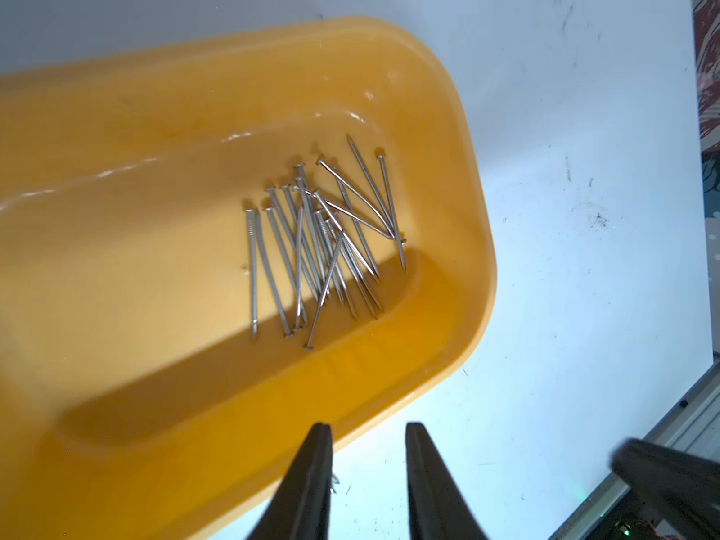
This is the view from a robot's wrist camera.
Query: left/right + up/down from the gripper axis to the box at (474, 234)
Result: Right 5.6 centimeters / up 2.6 centimeters.
